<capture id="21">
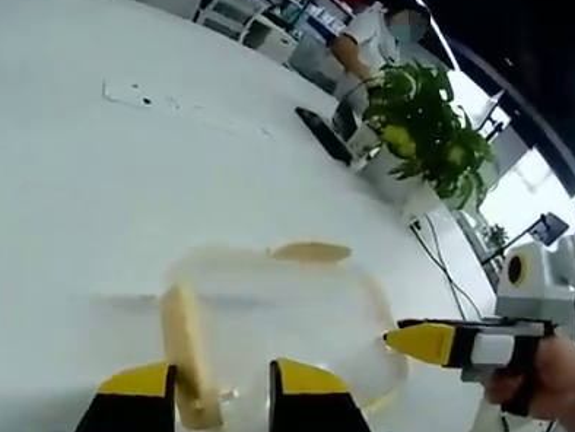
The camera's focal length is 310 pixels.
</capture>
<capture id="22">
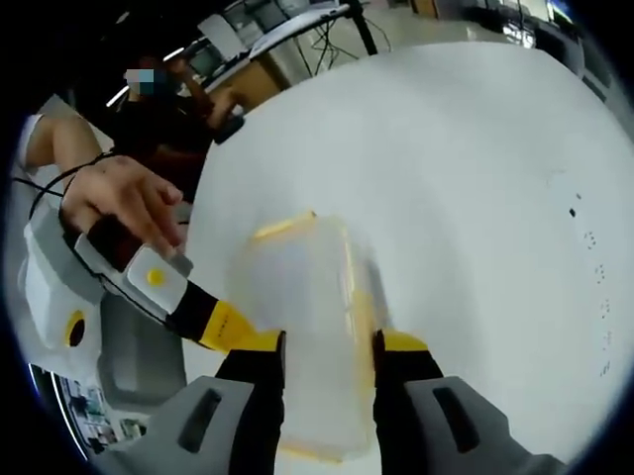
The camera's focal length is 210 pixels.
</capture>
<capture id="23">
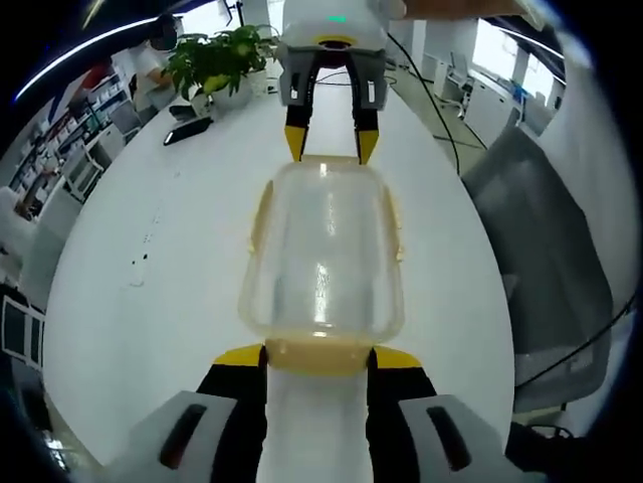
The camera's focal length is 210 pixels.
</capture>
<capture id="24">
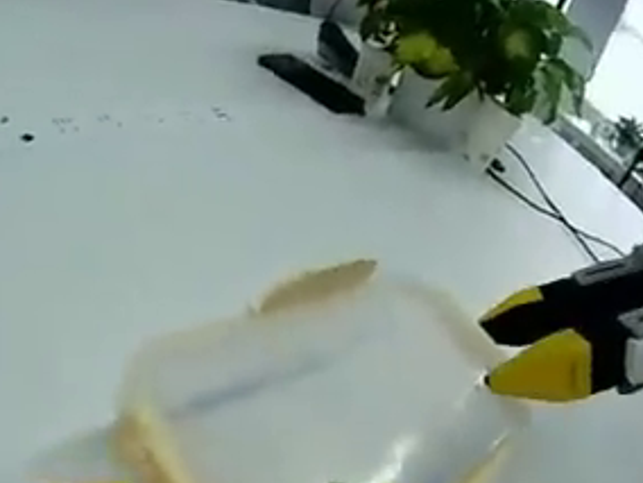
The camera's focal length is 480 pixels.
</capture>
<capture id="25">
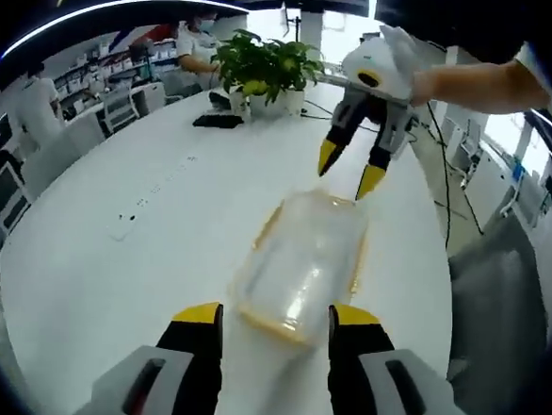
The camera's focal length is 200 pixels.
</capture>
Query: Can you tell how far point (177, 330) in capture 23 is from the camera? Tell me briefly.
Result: Maybe 8.7 inches.
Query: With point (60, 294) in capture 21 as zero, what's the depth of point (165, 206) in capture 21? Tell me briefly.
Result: 4.1 inches.
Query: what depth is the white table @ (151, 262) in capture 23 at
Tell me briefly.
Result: The camera is 10.9 inches from the white table @ (151, 262) in capture 23.
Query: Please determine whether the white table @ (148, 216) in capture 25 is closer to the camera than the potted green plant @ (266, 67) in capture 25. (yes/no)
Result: Yes
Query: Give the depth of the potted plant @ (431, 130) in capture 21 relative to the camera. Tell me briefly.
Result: Its depth is about 23.5 inches.
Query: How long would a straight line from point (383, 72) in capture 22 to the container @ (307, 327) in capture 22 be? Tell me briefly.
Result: Roughly 17.5 inches in a straight line.
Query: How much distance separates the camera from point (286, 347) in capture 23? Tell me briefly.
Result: About 4.1 inches.
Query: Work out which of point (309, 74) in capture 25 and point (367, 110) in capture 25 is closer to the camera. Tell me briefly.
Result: Point (367, 110) in capture 25 is closest.
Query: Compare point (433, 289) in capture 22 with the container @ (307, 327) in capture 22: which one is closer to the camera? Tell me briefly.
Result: Point (433, 289) in capture 22 is closest.
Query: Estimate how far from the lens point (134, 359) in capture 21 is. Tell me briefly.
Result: 5.8 inches, roughly.
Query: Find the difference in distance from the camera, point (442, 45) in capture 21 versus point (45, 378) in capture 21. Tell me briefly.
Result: 178.6 inches.
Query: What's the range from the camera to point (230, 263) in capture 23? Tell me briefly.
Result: Point (230, 263) in capture 23 sits about 10.6 inches away.
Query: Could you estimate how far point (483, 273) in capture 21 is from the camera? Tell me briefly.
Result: The depth is 53.8 inches.
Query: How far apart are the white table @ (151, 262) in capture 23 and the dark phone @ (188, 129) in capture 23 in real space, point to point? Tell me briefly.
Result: Roughly 18.3 inches in a straight line.
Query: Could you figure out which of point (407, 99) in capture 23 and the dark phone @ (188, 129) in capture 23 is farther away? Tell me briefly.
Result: That would be point (407, 99) in capture 23.
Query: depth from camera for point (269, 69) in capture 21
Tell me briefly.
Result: Estimated at 34.3 inches.
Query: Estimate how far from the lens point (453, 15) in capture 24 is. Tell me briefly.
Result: That's 23.2 inches.
